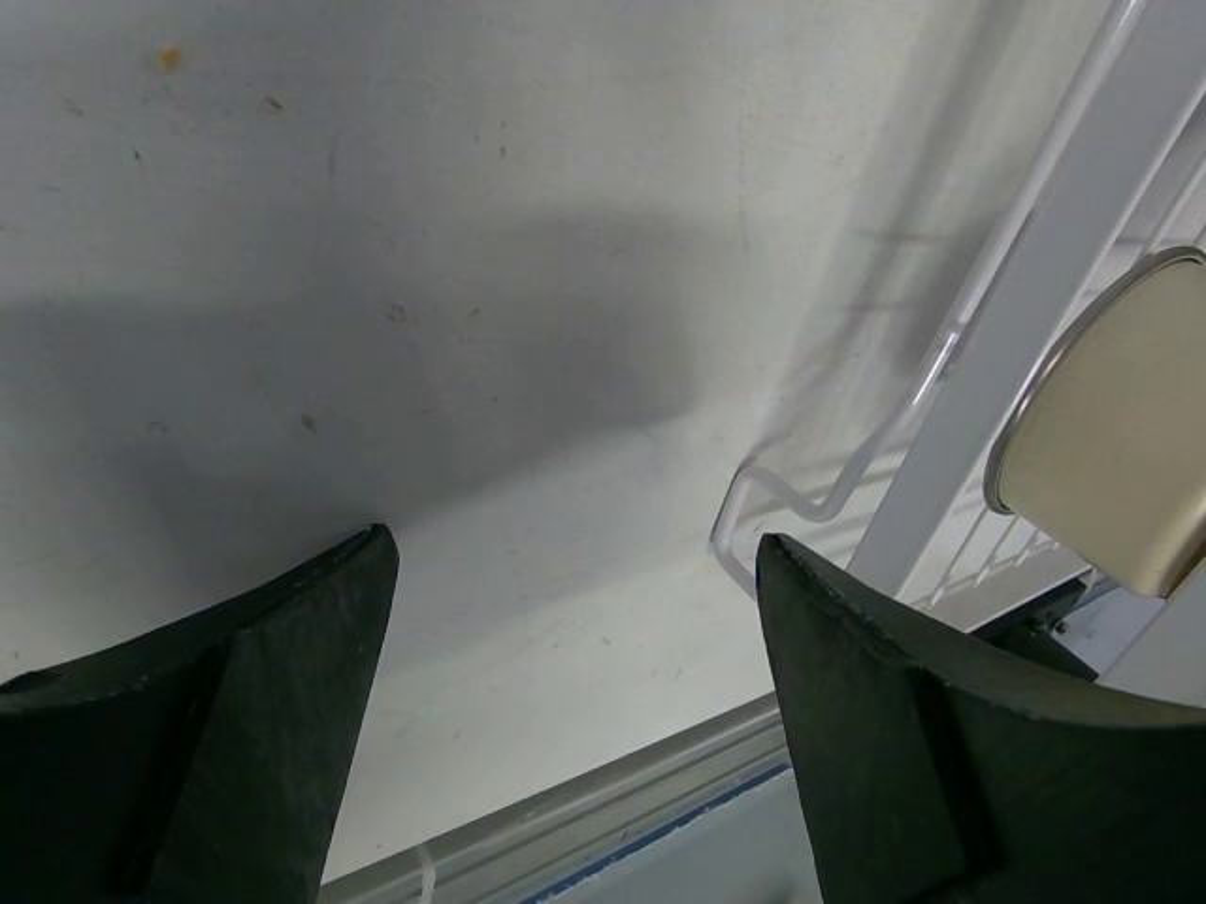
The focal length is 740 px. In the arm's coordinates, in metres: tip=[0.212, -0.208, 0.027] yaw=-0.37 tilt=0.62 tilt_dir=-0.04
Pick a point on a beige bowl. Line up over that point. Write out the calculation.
Beige bowl: pixel (1099, 452)
Where the gripper would land: (520, 484)
Error right in the picture: about 0.110 m
Error up in the picture: about 0.007 m
Picture right, in the arm's axes = (cos(yaw), sin(yaw)) = (cos(-0.37), sin(-0.37)) = (0.932, -0.362)
Picture up, in the arm's axes = (-sin(yaw), cos(yaw)) = (0.362, 0.932)
Move = error right * picture right + error up * picture up = 0.110 * (0.932, -0.362) + 0.007 * (0.362, 0.932) = (0.105, -0.033) m
Goal = tip + move = (0.212, -0.208) + (0.105, -0.033) = (0.317, -0.241) m
Distance to move = sqrt(0.105^2 + (-0.033)^2) = 0.110 m
Lined up already (within 0.02 m)? 0.110 >= 0.02, so no
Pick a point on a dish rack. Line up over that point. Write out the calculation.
Dish rack: pixel (1112, 193)
Where the gripper would land: (520, 484)
Error right in the picture: about 0.085 m
Error up in the picture: about 0.066 m
Picture right, in the arm's axes = (cos(yaw), sin(yaw)) = (cos(-0.37), sin(-0.37)) = (0.932, -0.362)
Picture up, in the arm's axes = (-sin(yaw), cos(yaw)) = (0.362, 0.932)
Move = error right * picture right + error up * picture up = 0.085 * (0.932, -0.362) + 0.066 * (0.362, 0.932) = (0.103, 0.031) m
Goal = tip + move = (0.212, -0.208) + (0.103, 0.031) = (0.315, -0.177) m
Distance to move = sqrt(0.103^2 + 0.031^2) = 0.108 m
Lined up already (within 0.02 m)? 0.108 >= 0.02, so no
